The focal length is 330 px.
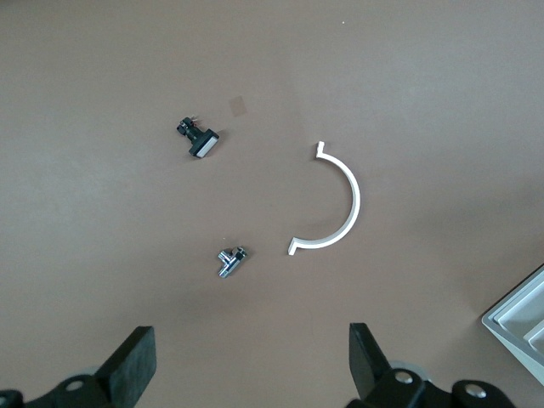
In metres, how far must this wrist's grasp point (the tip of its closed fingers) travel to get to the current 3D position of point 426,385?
0.09

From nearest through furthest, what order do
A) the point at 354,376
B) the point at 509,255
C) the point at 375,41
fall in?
the point at 354,376 → the point at 375,41 → the point at 509,255

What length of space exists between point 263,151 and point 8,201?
1.501 feet

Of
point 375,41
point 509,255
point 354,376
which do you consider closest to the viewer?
point 354,376

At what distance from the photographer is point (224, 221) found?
571mm

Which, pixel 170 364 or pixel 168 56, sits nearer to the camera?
pixel 168 56

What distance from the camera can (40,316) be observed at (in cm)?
60.1

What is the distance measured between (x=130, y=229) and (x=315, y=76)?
0.41m

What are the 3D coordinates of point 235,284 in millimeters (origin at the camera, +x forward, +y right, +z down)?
(585, -69, 136)

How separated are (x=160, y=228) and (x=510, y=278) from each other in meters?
0.62

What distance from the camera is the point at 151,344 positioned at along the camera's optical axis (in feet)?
0.48

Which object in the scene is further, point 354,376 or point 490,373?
point 490,373

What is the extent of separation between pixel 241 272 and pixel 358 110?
13.40 inches

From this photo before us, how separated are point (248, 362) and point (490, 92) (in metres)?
0.62

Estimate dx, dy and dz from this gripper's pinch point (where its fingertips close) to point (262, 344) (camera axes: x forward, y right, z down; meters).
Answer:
(0.434, -0.012, 0.187)

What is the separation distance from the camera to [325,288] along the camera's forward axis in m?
0.58

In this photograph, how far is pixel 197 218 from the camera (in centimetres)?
57.2

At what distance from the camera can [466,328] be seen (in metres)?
0.58

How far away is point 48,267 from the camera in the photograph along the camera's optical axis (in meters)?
0.59

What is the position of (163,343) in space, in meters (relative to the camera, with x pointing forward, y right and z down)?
(0.602, -0.204, 0.250)

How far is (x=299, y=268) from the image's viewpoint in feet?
1.90

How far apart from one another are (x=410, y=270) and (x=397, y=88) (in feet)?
1.01

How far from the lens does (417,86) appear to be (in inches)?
21.10

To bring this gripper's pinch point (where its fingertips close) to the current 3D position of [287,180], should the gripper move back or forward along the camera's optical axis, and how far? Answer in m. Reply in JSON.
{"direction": "forward", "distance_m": 0.396}

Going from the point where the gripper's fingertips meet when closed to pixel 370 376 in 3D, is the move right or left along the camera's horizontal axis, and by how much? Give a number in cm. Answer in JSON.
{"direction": "right", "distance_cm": 4.4}

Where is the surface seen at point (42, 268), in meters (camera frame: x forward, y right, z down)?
(0.590, -0.420, 0.109)

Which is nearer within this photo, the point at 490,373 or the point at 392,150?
the point at 392,150
